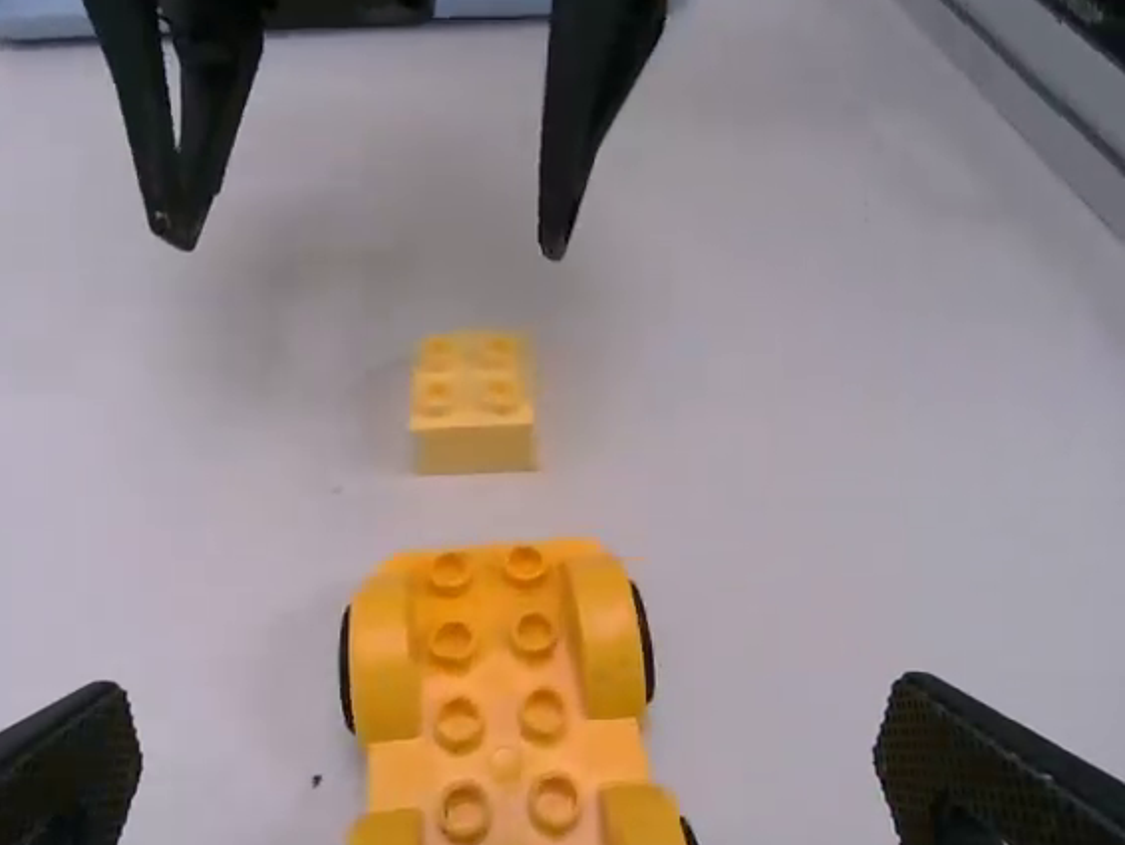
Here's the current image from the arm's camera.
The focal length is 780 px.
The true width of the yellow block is 3 centimetres.
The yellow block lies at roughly 21 centimetres from the camera.
